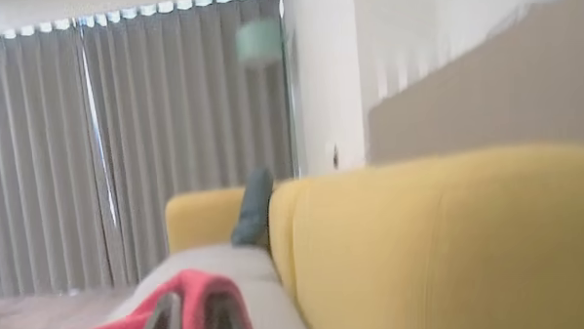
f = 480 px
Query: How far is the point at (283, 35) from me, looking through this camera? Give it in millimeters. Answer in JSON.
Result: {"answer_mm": 3819}
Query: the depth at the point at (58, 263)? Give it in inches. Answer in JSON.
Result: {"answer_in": 141.7}
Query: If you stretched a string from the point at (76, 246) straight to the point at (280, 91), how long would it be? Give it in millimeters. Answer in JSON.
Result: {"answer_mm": 2008}
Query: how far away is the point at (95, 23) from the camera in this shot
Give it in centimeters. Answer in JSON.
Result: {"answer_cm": 377.4}
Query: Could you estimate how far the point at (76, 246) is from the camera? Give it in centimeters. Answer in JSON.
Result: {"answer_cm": 362.7}
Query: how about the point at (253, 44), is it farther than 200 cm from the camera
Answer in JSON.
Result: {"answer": true}
